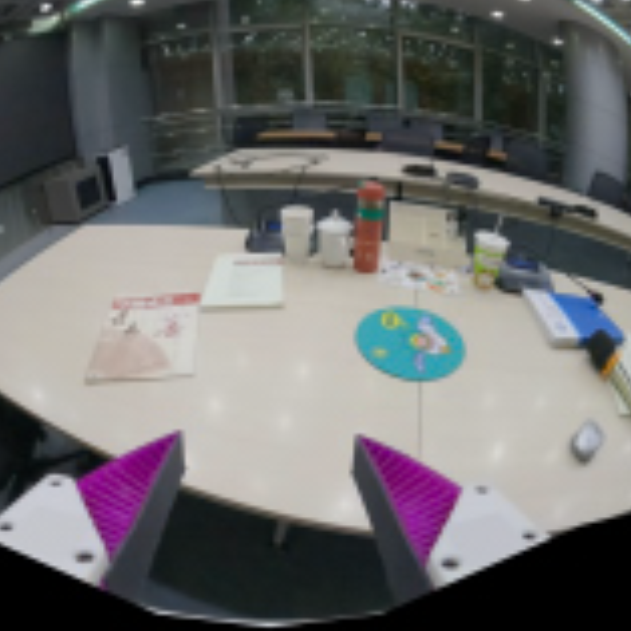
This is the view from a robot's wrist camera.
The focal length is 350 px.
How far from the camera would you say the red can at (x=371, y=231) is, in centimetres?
It's roughly 83.1 centimetres from the lens.
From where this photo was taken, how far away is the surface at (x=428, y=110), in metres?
The surface at (x=428, y=110) sits about 4.562 metres away.
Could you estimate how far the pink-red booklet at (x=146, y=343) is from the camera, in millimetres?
Roughly 635 millimetres from the viewpoint.
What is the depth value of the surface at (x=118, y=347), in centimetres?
Somewhere near 61.9 centimetres.
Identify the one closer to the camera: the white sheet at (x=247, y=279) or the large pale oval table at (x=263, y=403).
Pretty sure it's the large pale oval table.
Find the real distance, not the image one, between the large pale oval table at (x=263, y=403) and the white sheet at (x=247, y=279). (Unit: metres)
Straight line: 0.385 metres.
